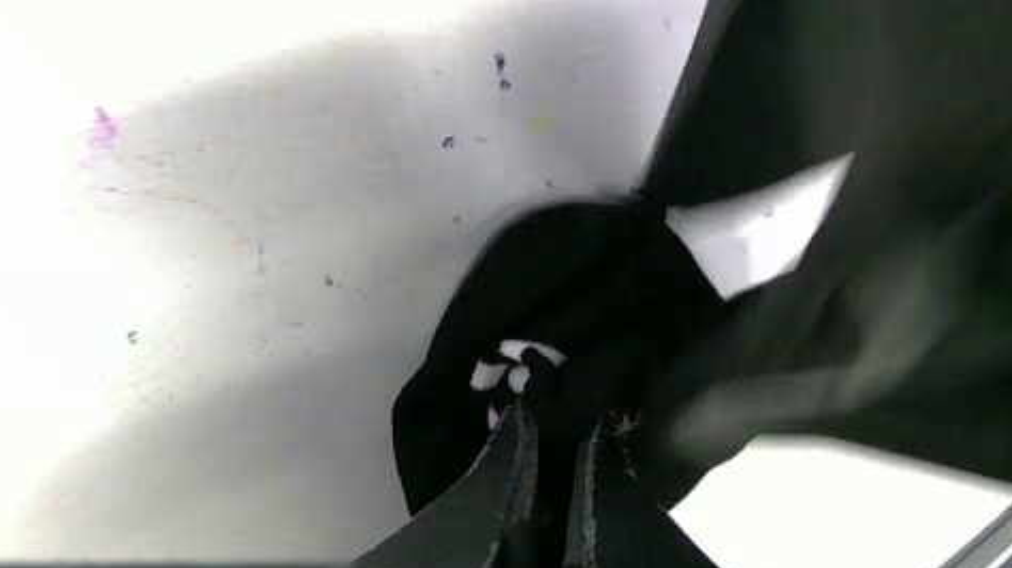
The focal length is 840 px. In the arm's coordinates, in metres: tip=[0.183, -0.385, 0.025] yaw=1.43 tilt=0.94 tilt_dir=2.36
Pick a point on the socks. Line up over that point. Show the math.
Socks: at (547, 297)
Going straight down, the gripper lands at: (521, 407)
Error right in the picture ≈ 0.000 m
Error up in the picture ≈ 0.022 m
Picture right, in the arm's axes = (cos(yaw), sin(yaw)) = (cos(1.43), sin(1.43)) = (0.140, 0.990)
Picture up, in the arm's axes = (-sin(yaw), cos(yaw)) = (-0.990, 0.140)
Move = error right * picture right + error up * picture up = 0.000 * (0.140, 0.990) + 0.022 * (-0.990, 0.140) = (-0.022, 0.003) m
Target = tip + move = (0.183, -0.385) + (-0.022, 0.003) = (0.161, -0.382) m
Distance to move = sqrt((-0.022)^2 + 0.003^2) = 0.022 m
Lined up before moving (within 0.02 m)? 0.022 >= 0.02, so no
